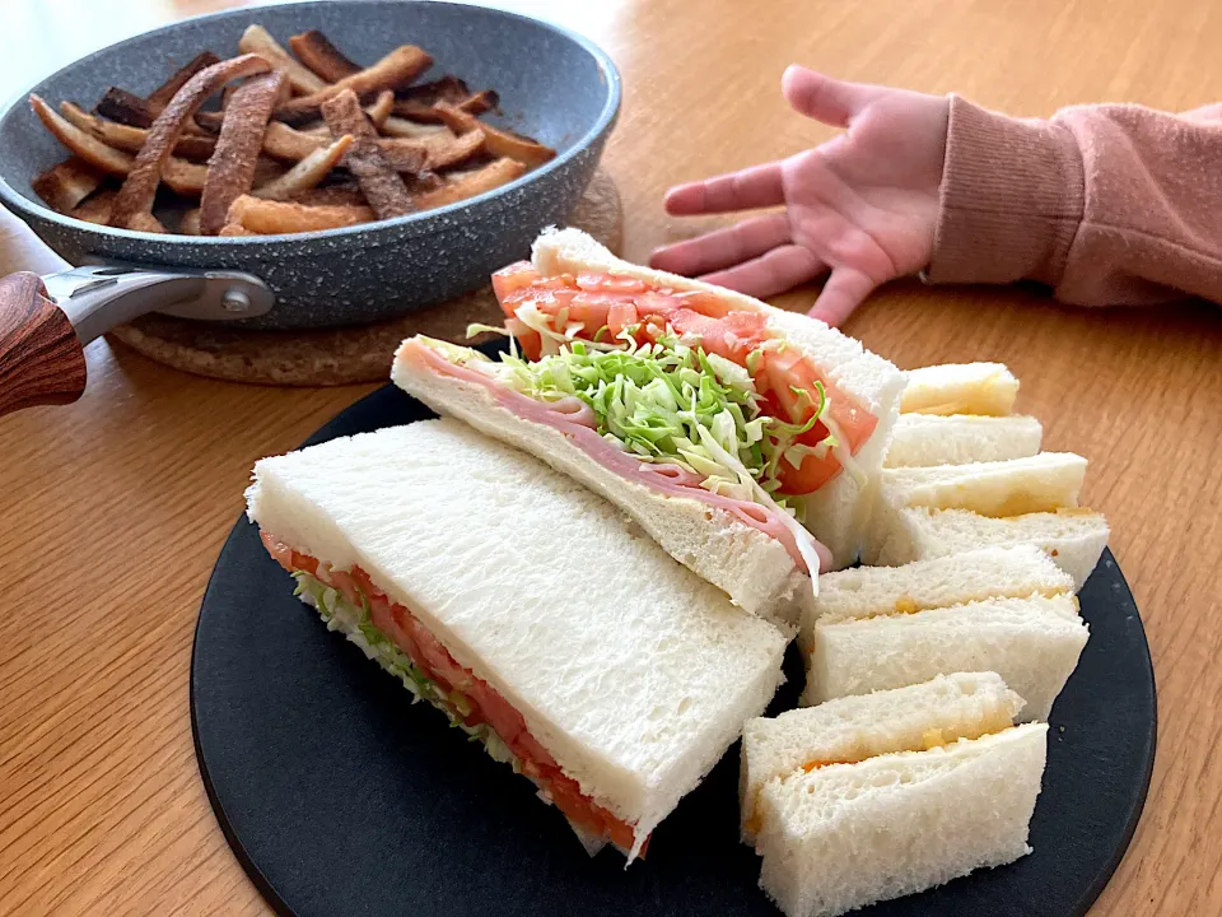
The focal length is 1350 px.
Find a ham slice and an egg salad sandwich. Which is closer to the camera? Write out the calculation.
Ham slice: pixel (618, 456), depth ≈ 31.1 cm
Egg salad sandwich: pixel (946, 627), depth ≈ 28.0 cm
Comparison: 28.0 < 31.1
Closer to the camera: egg salad sandwich
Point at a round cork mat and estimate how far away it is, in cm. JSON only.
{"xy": [343, 344], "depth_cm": 38.0}
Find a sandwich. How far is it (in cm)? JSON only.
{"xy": [522, 615], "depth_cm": 28.2}
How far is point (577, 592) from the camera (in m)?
0.289
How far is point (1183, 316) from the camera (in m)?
0.401
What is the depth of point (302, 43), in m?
0.449
